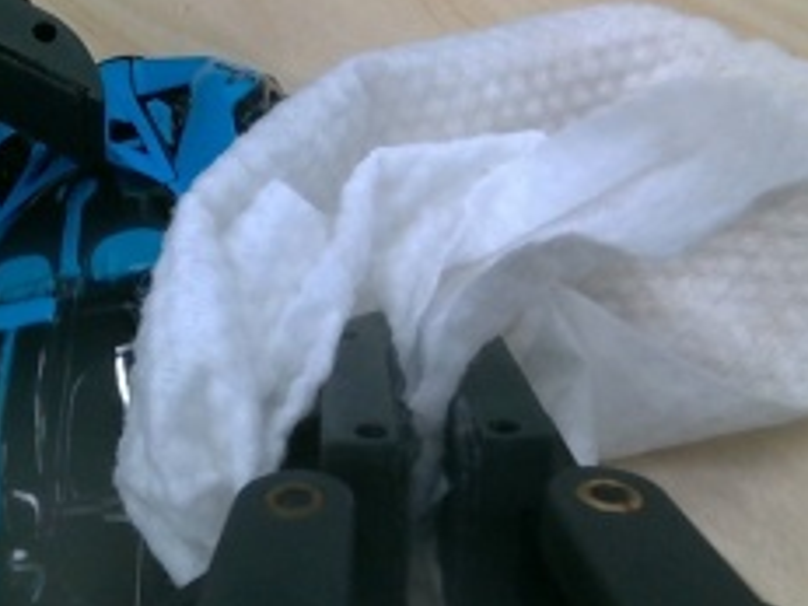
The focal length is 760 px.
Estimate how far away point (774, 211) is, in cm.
9.2
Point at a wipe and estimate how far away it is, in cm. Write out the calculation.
Position in the image: (732, 225)
Edge pixels: (524, 23), (632, 451)
Size in pixels = sqrt((632 - 524)**2 + (451 - 23)**2) = 441 px
Real size ~ 5.6 cm
Depth = focal length * real size / size in pixels = 760 * 5.6 / 441 = 9.7 cm
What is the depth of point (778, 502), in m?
0.096
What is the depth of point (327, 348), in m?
0.079
